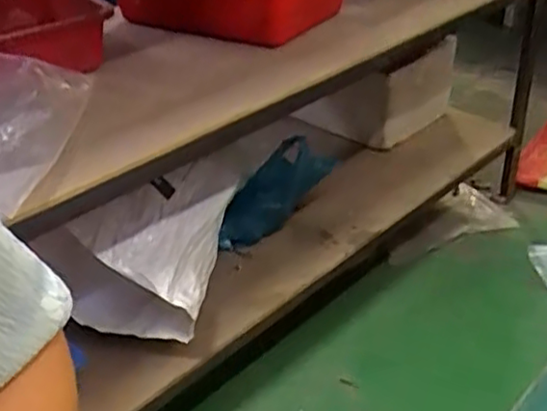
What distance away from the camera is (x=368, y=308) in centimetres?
149.7

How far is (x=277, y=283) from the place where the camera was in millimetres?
1214

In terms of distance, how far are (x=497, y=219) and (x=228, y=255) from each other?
27.92 inches

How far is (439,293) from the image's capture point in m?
1.494

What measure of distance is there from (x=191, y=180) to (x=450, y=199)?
0.857 metres

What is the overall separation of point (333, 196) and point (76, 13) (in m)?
0.658

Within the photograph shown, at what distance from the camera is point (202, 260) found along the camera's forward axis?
1035 millimetres

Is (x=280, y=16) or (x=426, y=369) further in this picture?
(x=426, y=369)

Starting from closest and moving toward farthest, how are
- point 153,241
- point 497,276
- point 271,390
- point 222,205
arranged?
point 153,241 < point 222,205 < point 271,390 < point 497,276

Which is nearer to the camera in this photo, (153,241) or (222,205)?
(153,241)

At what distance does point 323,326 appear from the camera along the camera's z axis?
1.449 m

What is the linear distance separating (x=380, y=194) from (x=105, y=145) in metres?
0.663

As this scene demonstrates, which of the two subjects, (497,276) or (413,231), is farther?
(413,231)

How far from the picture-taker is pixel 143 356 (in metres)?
1.062

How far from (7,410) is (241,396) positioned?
962 mm

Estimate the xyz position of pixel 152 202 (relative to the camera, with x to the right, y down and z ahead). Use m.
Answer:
(-0.190, -0.005, 1.031)

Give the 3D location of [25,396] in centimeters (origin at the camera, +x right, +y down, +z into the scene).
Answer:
(-12.5, 9.6, 32.8)

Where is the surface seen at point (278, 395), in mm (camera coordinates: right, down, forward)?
(10, 358, 1249)

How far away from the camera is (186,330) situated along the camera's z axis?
1.005 metres

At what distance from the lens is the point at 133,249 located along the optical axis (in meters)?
0.975

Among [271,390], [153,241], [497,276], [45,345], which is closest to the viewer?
[45,345]

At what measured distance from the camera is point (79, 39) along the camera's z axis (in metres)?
1.171

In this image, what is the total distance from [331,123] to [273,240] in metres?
0.471
